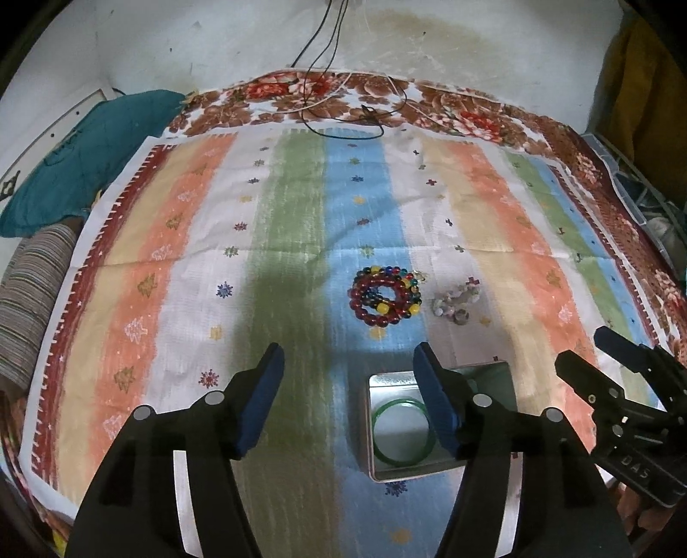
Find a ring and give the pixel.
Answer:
(461, 316)

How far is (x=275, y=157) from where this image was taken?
0.477 meters

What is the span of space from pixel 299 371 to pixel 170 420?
204 millimetres

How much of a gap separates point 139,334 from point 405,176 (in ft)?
1.667

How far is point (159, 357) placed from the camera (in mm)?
246

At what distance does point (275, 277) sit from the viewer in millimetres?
326

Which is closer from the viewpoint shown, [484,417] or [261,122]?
[484,417]

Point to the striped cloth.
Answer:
(301, 206)

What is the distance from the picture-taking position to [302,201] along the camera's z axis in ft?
1.339

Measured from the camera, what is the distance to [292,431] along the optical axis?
0.734 ft

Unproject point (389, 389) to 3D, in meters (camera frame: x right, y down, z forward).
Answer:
(0.042, 0.107, 0.252)

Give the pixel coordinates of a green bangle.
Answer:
(400, 432)

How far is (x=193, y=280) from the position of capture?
31.0cm

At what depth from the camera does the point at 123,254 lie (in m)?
0.324

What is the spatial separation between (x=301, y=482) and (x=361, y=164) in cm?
51.0

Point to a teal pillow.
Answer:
(86,159)

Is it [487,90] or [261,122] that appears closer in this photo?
[261,122]

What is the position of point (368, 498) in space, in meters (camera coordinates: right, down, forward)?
(0.019, 0.204, 0.189)

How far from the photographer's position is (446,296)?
1.060 feet

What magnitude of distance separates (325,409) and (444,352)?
0.486ft

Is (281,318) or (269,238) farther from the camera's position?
(269,238)

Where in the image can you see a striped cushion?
[30,301]

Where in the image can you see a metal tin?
(375, 470)
